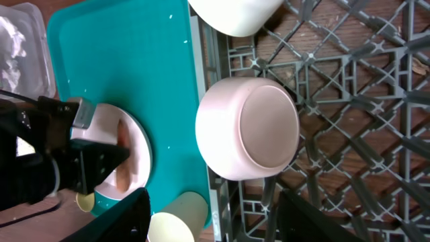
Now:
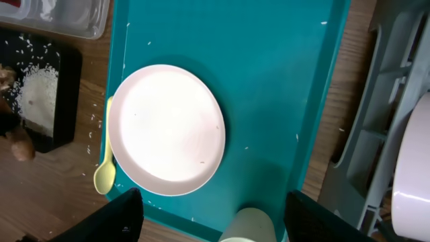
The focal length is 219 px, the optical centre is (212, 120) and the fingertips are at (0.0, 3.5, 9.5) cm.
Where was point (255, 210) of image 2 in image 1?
[189, 192]
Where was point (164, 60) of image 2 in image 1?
[99, 100]
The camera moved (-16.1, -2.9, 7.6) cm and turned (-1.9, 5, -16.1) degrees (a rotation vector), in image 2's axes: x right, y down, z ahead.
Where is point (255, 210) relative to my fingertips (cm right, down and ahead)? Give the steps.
In image 1: (189, 192)
Lens distortion: small
Corrected for the turn = (189, 192) rotated by (1.9, -5, 16.1) degrees = (152, 173)
Parallax in x = 152 - 255 = -103 px
Pixels from centre = 152 - 212 = -60 px
Depth = (focal length * move right - pixels from centre * move ahead) / parallax = (219 * (-16.1) - (-60) * 7.6) / (-103) = (-3525.9 - (-456)) / (-103) = -3069.9 / (-103) = 29.8 cm
Right of the camera = (x - centre x) * depth / focal length = (255 - 212) * 29.8 / 219 = 5.9 cm
Down from the camera = (y - centre y) * depth / focal length = (210 - 120) * 29.8 / 219 = 12.2 cm
Offset = (right, down, depth) - fingertips = (5.9, 12.2, 29.8) - (0.0, 3.5, 9.5) = (5.9, 8.7, 20.3) cm
If I closed now, would that point be between the fingertips? no
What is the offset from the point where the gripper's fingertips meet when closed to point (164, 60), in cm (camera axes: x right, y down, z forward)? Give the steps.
In image 1: (99, 100)
Lens distortion: small
Corrected for the turn = (99, 100) rotated by (1.9, -5, 16.1) degrees = (85, 56)
Parallax in x = 85 - 164 = -79 px
Pixels from centre = 85 - 212 = -127 px
Depth = (focal length * move right - pixels from centre * move ahead) / parallax = (219 * (-16.1) - (-127) * 7.6) / (-79) = (-3525.9 - (-965.2)) / (-79) = -2560.7 / (-79) = 32.4 cm
Right of the camera = (x - centre x) * depth / focal length = (164 - 212) * 32.4 / 219 = -7.1 cm
Down from the camera = (y - centre y) * depth / focal length = (60 - 120) * 32.4 / 219 = -8.9 cm
Offset = (right, down, depth) - fingertips = (-7.1, -8.9, 32.4) - (0.0, 3.5, 9.5) = (-7.1, -12.4, 22.9) cm
If I closed now, would that point be between the fingertips? no
